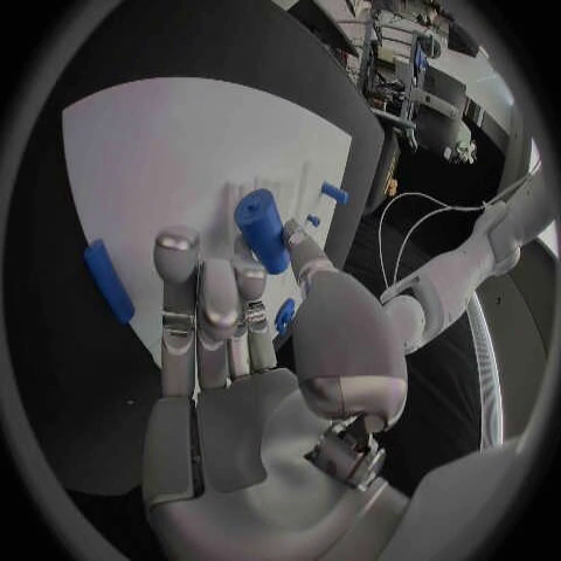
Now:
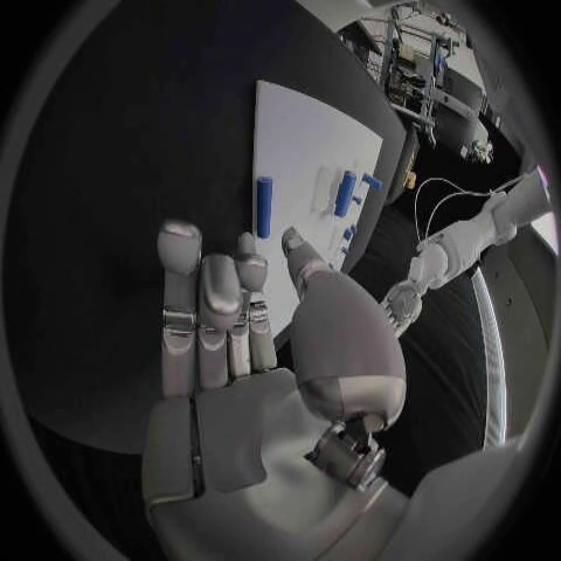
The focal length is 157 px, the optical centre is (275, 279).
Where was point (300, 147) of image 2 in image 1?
[169, 167]
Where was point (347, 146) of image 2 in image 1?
[285, 145]
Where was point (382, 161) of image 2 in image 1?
[355, 166]
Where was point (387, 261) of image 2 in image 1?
[369, 272]
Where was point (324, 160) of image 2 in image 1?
[233, 174]
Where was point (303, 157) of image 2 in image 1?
[180, 180]
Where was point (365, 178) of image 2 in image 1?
[325, 189]
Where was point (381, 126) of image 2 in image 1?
[349, 120]
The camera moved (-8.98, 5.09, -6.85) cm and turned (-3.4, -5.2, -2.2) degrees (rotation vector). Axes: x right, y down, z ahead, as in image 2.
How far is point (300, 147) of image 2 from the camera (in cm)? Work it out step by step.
Same point in image 1: (169, 167)
Lens distortion: too large to triangulate
Depth ≈ 15.2 cm
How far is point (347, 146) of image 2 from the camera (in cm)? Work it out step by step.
Same point in image 1: (285, 145)
Lens distortion: too large to triangulate
Depth ≈ 20.5 cm
